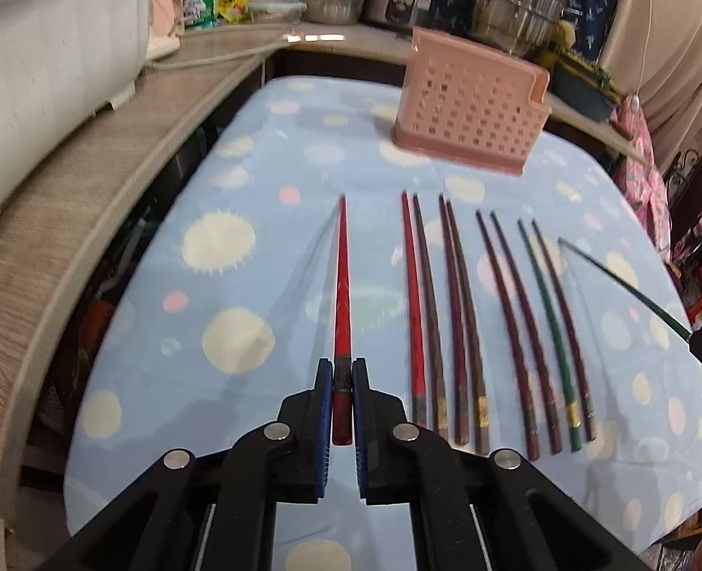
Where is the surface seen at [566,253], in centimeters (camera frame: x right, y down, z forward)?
(24.0, -3.5, 30.8)

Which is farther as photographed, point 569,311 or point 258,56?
point 258,56

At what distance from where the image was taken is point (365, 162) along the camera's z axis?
1.116 feet

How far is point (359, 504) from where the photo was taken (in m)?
0.16

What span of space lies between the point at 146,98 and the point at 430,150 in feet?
1.13

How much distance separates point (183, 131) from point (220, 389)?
0.733 ft

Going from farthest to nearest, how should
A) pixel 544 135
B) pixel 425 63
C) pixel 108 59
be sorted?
pixel 544 135 > pixel 425 63 > pixel 108 59

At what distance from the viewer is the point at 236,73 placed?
32.5 centimetres

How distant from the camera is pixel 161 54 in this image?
349 mm

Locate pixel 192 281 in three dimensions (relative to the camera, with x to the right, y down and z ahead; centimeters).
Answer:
(-11.7, -0.3, 22.4)

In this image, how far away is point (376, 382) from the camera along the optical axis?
20.3cm

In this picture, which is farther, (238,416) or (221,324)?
(221,324)

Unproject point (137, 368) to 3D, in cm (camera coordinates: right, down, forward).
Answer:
(-14.0, 5.5, 17.9)

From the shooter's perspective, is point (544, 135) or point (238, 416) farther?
point (544, 135)

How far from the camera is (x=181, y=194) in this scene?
0.28m

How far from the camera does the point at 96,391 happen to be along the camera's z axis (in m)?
0.16

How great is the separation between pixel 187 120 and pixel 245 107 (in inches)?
7.02

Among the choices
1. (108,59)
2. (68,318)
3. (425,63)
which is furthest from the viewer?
(425,63)

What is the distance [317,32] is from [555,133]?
0.70 metres

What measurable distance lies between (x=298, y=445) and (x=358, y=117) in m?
0.43

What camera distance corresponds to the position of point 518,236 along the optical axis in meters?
0.31

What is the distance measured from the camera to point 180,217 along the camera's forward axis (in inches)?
10.18

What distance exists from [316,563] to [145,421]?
131 mm
